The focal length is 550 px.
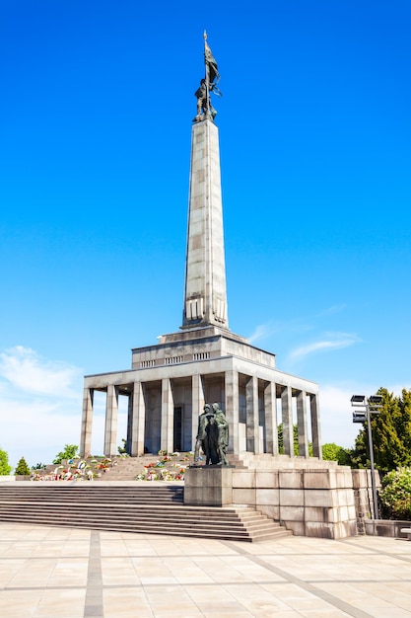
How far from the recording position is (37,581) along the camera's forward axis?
11.4 meters

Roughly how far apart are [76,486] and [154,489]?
5.10 meters

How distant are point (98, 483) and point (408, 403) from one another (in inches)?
991

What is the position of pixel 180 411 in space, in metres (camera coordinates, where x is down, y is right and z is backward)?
(7.92, -1.91, -42.62)

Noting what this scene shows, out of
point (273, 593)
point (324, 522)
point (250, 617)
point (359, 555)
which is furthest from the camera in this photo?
point (324, 522)

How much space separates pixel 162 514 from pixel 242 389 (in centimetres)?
2189

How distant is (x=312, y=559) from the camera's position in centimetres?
1470

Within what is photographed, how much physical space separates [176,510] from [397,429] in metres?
25.7

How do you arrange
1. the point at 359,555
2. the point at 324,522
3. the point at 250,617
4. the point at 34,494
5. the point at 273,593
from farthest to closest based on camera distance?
1. the point at 34,494
2. the point at 324,522
3. the point at 359,555
4. the point at 273,593
5. the point at 250,617

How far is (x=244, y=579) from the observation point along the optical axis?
39.0 ft

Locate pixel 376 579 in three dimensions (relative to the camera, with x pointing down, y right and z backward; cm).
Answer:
(600, 382, -1222)

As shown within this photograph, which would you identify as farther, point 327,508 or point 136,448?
point 136,448

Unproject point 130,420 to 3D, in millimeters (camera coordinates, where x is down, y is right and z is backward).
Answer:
(9305, -6286, -46094)

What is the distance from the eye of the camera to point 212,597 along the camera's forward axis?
1015 cm

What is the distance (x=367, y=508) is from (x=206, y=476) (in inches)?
271

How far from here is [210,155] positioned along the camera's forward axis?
4575 centimetres

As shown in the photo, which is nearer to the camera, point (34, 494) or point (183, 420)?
point (34, 494)

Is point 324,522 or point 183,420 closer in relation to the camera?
point 324,522

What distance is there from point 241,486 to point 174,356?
2063cm

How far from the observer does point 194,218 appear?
44.6 metres

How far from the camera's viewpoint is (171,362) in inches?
1639

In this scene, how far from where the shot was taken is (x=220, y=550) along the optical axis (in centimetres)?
1598

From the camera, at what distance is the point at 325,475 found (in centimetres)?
1973
